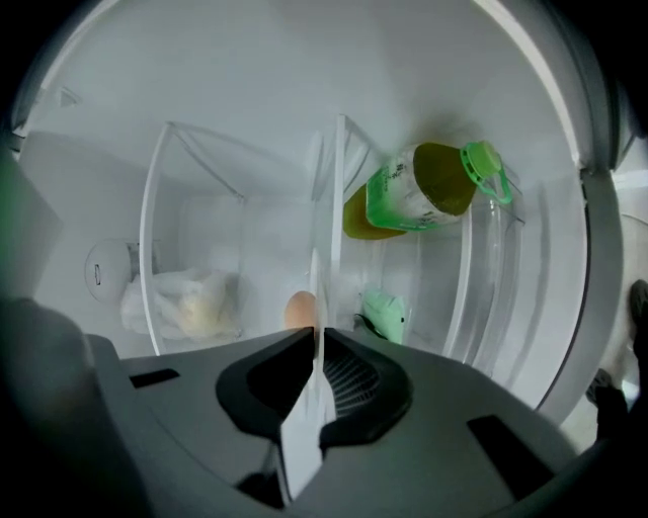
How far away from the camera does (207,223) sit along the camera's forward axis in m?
0.36

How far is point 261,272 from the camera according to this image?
389mm

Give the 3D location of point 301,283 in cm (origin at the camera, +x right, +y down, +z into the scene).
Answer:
(-6.2, 7.3, 40.4)

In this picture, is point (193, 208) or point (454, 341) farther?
point (193, 208)

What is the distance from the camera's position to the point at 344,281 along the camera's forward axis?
0.41 metres

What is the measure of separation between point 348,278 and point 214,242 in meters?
0.38

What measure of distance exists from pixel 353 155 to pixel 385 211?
91 millimetres

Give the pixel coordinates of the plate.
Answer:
(302, 434)

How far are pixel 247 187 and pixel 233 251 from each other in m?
0.17

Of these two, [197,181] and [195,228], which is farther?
[195,228]

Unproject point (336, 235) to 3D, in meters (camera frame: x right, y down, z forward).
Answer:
(0.010, -0.017, 0.119)

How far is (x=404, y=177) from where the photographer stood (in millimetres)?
134

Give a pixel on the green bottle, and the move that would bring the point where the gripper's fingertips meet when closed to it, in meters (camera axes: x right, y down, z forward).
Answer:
(421, 192), offset (0.100, -0.114, 0.019)

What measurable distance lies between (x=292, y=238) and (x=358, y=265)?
19.3 centimetres

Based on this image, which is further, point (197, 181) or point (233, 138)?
point (197, 181)

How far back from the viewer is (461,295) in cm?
15.2

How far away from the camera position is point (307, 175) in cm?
25.7

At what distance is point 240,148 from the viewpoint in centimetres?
16.9

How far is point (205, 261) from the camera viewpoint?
36.3cm
